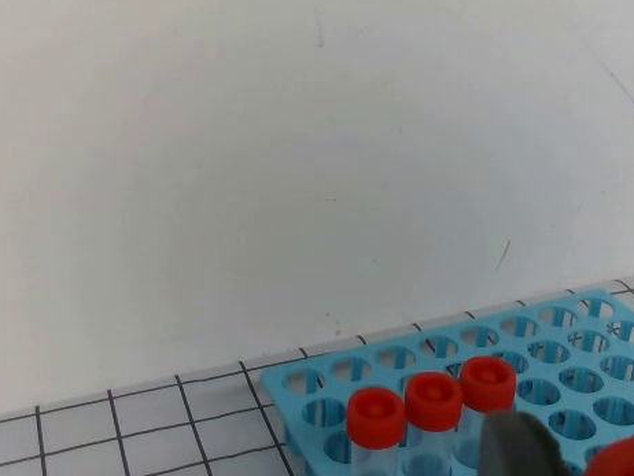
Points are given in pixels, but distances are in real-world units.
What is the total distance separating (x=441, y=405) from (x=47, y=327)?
0.29 meters

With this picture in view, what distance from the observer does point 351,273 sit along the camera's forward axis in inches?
25.47

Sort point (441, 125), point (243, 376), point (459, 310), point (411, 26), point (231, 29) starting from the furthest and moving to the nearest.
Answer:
point (459, 310)
point (243, 376)
point (441, 125)
point (411, 26)
point (231, 29)

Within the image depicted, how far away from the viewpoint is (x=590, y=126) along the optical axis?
25.60 inches

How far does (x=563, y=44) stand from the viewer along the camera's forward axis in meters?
0.60

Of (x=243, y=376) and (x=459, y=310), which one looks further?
(x=459, y=310)

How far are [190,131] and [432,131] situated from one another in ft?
0.58

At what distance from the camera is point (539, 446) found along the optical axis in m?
0.10

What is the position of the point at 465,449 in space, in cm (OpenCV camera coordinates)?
(8.6, 12.2, 48.0)

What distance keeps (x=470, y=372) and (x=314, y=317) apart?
0.21 meters

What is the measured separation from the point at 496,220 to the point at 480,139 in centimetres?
7.8

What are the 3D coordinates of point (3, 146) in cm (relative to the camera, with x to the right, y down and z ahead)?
(-18.9, -5.5, 50.9)

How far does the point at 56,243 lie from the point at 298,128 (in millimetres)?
178

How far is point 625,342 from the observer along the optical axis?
594mm

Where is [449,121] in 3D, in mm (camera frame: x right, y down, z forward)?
(95, -84, 603)

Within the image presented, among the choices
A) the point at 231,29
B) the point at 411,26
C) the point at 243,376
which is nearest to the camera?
the point at 231,29

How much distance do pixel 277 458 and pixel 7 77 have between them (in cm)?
29.7

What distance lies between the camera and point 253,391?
0.63m

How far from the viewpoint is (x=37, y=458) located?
1.854 feet

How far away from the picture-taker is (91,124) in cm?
52.0

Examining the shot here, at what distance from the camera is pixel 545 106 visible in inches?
24.64

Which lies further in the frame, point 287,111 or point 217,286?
point 217,286

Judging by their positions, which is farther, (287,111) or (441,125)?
(441,125)
